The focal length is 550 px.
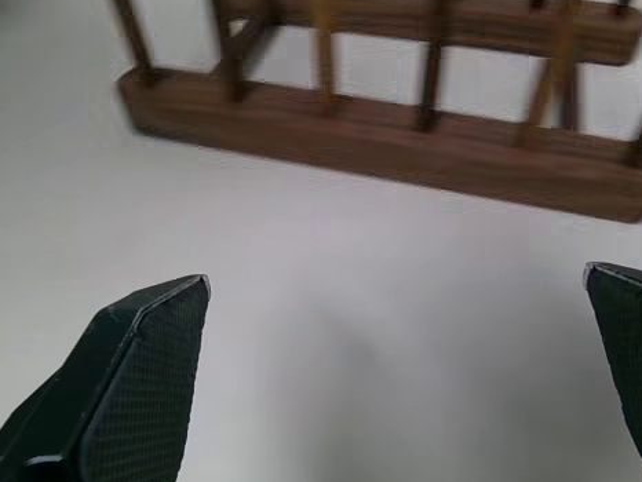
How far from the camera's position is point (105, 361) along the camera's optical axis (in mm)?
67

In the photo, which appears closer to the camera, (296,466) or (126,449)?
(126,449)

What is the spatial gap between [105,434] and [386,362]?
10.4cm

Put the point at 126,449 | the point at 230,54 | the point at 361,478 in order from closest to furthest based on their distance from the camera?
the point at 126,449, the point at 361,478, the point at 230,54

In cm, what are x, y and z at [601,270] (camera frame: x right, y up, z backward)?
(5.2, -0.5, -9.8)

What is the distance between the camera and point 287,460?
0.142 meters

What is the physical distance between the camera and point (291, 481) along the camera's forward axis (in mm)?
139

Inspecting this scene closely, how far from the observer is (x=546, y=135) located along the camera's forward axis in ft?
0.604

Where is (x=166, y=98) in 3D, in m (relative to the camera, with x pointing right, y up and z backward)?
(-0.059, 0.055, -0.213)

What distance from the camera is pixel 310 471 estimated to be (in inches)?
5.51

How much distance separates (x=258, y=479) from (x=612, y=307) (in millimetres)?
97

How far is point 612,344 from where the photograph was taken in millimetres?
92

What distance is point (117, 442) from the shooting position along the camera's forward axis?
6.4 cm

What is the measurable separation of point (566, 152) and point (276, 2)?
6.07 inches

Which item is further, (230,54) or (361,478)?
(230,54)

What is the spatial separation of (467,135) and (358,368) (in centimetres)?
9.0

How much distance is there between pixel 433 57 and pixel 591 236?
0.080 metres

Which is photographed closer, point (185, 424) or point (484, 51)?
point (185, 424)

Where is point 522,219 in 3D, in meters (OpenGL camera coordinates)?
(0.071, 0.007, -0.187)

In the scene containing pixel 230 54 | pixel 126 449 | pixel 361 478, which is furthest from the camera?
pixel 230 54

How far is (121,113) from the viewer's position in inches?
9.38

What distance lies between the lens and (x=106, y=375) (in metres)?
0.065

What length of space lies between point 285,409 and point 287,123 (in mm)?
103
